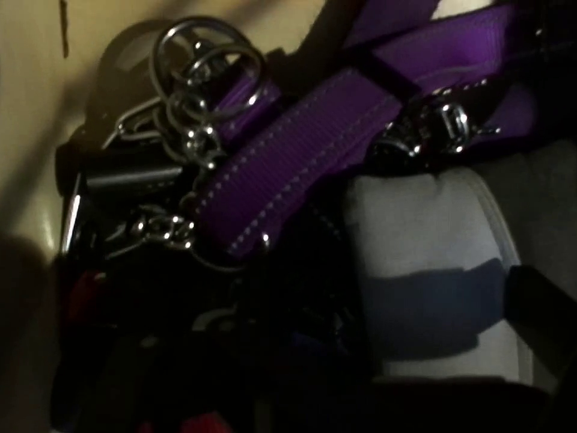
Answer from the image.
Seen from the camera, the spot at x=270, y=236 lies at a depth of 15.1cm.
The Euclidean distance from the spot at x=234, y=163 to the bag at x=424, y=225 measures 6.7cm.
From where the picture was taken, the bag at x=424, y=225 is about 14.8cm away.
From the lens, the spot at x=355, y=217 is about 14.7cm away.
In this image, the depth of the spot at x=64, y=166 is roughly 16.6cm.
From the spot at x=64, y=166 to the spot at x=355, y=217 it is 10.9cm.
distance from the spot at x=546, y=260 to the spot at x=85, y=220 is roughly 17.2cm
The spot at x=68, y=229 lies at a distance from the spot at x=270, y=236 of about 7.4cm.
